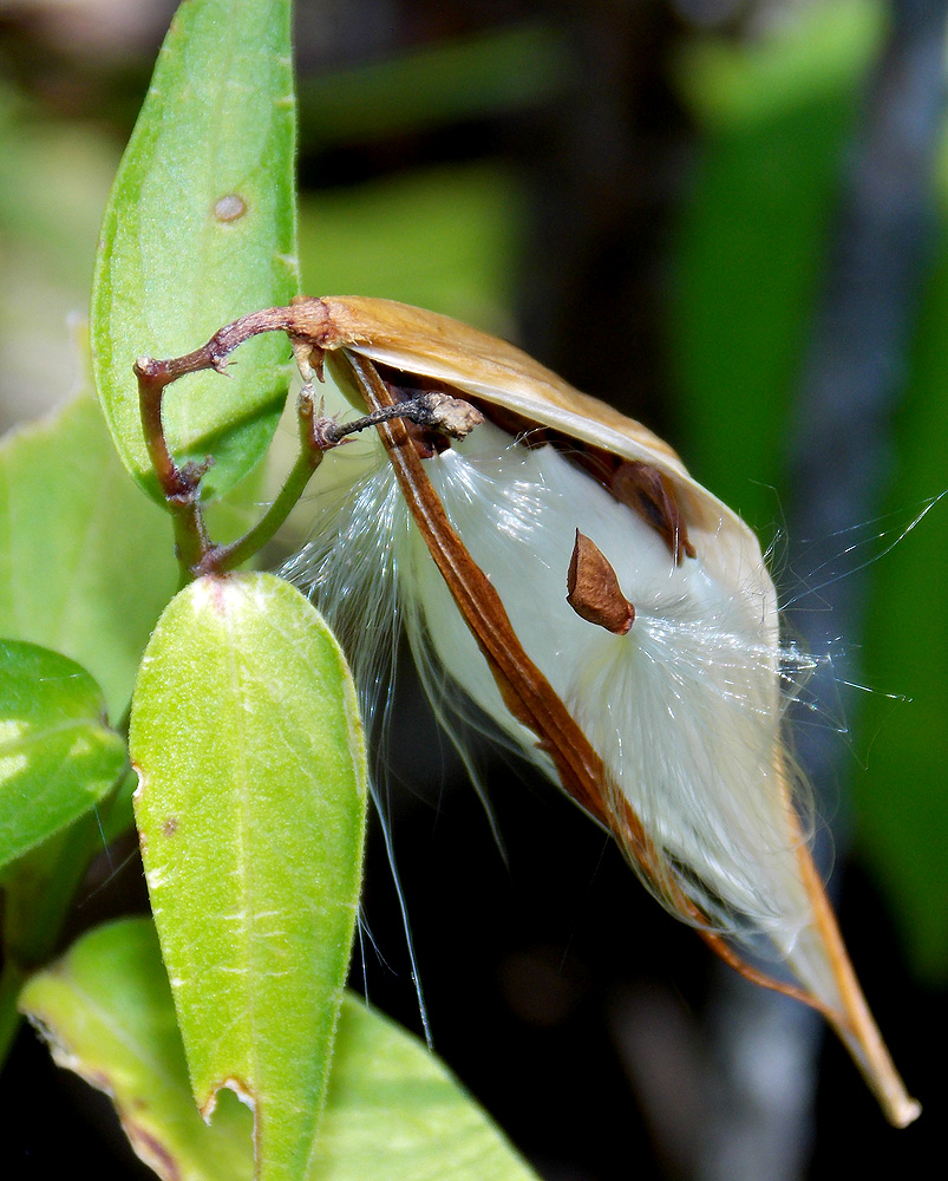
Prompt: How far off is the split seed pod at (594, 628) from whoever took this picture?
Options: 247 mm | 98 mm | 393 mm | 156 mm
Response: 98 mm

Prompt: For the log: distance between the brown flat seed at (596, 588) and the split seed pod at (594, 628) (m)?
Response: 0.008 m

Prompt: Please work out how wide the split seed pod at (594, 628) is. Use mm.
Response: 18 mm

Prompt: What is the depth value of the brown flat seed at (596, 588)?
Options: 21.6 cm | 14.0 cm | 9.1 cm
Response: 9.1 cm

